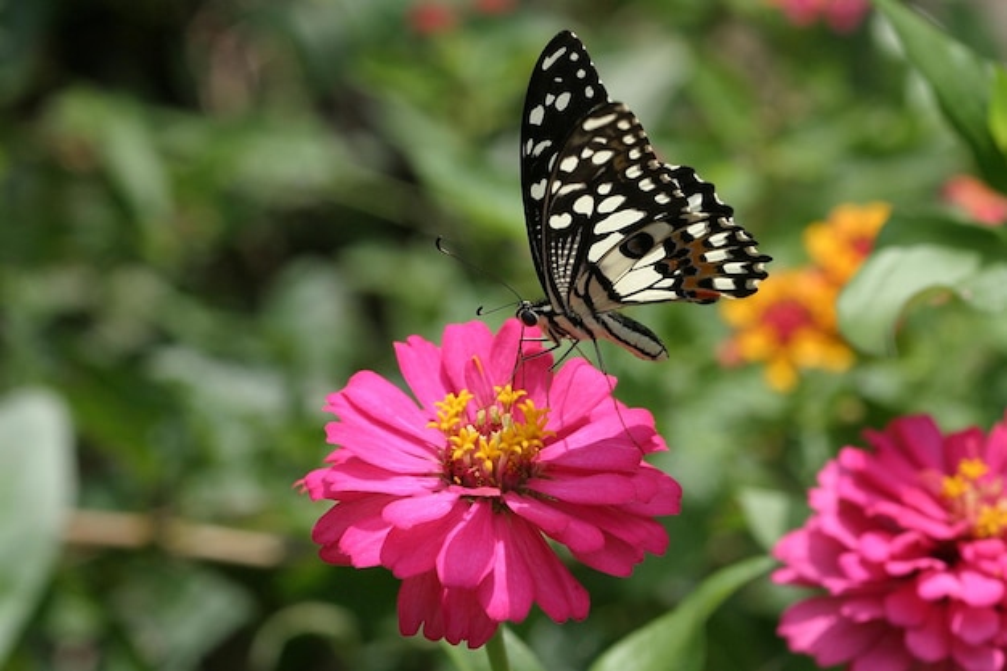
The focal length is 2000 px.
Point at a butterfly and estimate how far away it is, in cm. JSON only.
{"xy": [616, 214], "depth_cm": 34.6}
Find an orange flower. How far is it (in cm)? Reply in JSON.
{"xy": [789, 327], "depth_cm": 48.6}
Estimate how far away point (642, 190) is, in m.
0.341
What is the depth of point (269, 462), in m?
0.491
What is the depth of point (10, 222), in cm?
58.1
